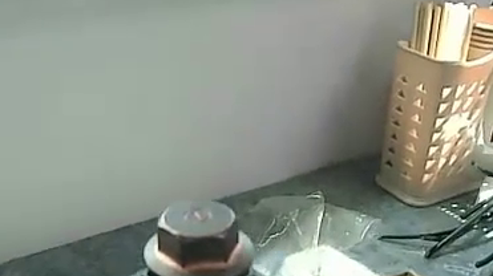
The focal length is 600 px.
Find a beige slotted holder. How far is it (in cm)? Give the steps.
Location: (437, 105)
Edge pixels: (386, 116), (478, 131)
Size in the image = sqrt((478 - 386)^2 + (131 - 116)^2) = 93 px
Real size: about 9.4 cm
Depth = focal length * real size / size in the image = 600 * 9.4 / 93 = 60.6 cm
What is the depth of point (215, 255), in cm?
11.4
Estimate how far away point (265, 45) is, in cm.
58.1
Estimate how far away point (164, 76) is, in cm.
53.9
